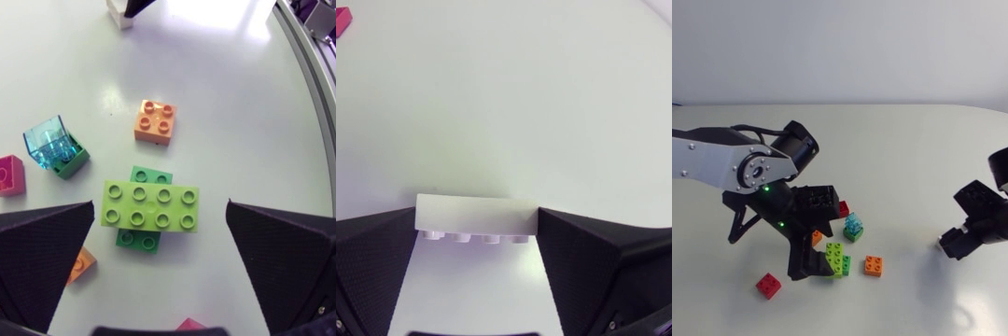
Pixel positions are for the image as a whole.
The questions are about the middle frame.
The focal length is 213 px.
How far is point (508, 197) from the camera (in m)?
0.141
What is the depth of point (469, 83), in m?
0.161
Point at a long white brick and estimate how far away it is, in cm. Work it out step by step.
Position in the image: (475, 217)
Opposite edges: (475, 235), (477, 197)
Span in pixels = sqrt((477 - 475)^2 + (235 - 197)^2) = 38 px
True span ≈ 2.0 cm
Distance from the camera = focal length * true span / span in pixels = 213 * 2.0 / 38 = 11.2 cm
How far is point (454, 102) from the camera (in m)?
0.155
